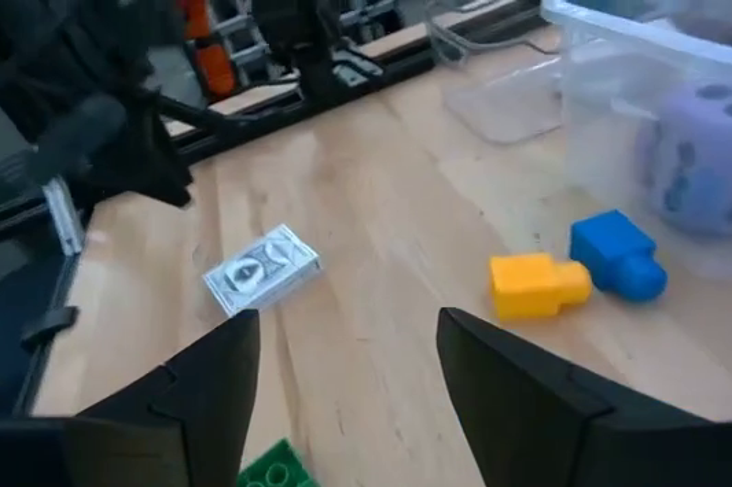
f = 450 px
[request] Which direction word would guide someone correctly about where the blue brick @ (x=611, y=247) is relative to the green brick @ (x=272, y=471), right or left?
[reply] right
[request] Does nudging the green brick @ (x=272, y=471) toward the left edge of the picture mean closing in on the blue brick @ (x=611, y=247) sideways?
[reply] no
